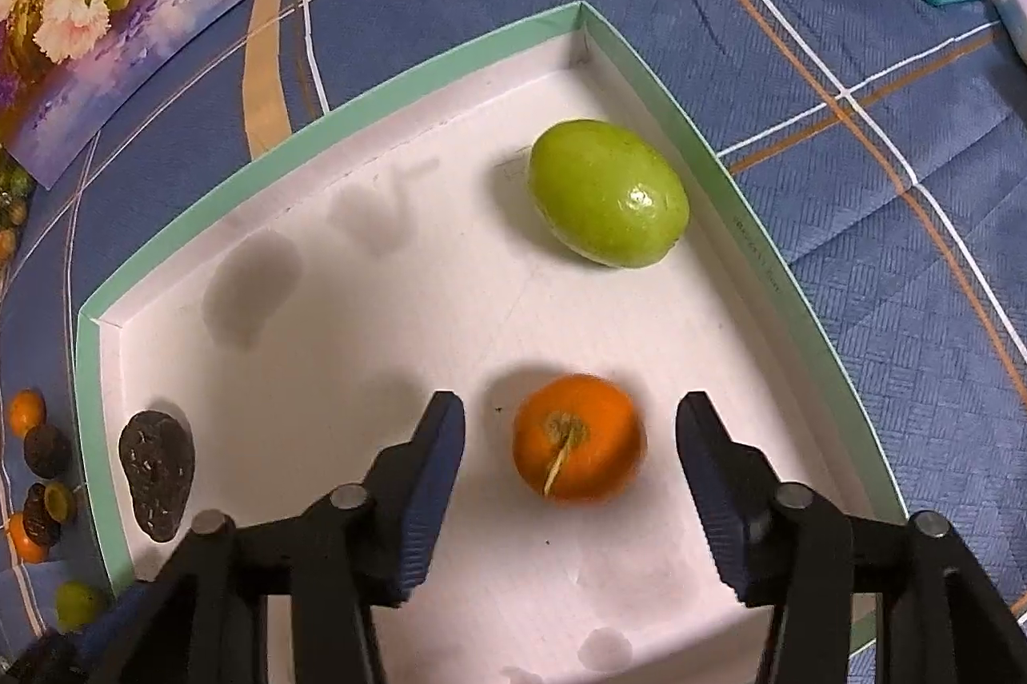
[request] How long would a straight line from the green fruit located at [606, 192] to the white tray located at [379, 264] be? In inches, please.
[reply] 3.6 in
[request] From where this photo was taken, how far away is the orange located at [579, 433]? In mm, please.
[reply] 115 mm
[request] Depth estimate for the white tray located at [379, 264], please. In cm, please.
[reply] 17.2 cm
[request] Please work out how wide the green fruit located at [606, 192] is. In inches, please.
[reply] 2.0 in
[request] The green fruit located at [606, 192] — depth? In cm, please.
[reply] 13.1 cm
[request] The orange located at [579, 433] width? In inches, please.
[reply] 1.3 in
